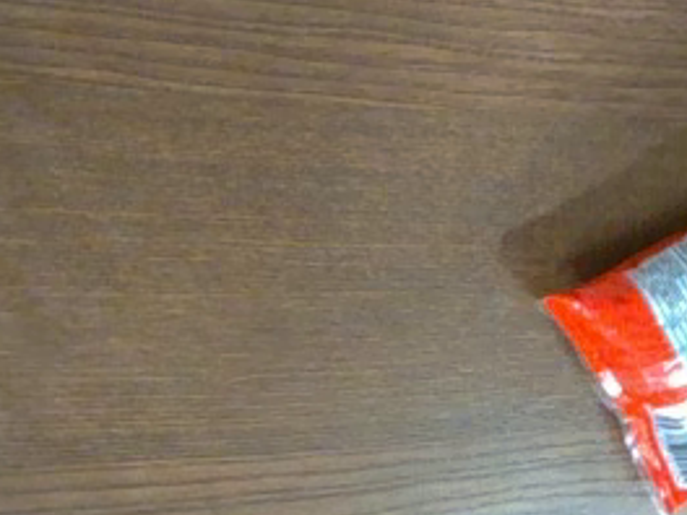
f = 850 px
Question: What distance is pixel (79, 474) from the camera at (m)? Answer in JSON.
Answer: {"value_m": 0.323}

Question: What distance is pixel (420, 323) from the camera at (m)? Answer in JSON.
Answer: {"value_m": 0.332}

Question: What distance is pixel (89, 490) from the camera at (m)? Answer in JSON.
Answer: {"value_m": 0.324}

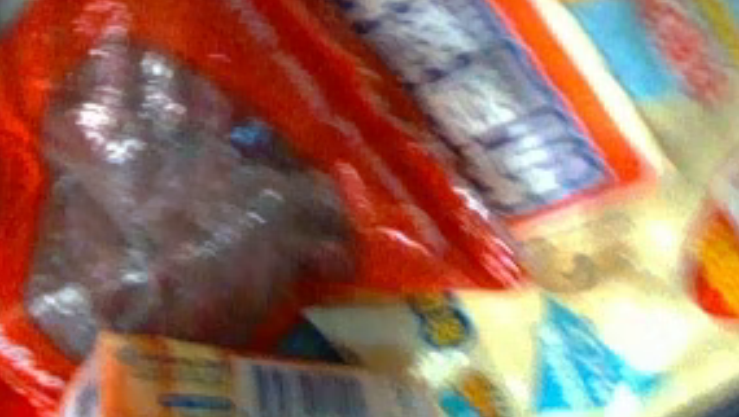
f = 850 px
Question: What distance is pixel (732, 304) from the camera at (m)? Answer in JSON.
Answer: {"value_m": 0.165}

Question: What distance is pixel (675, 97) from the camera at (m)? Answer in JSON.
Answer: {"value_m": 0.147}

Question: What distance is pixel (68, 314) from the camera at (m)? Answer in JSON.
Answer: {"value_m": 0.171}

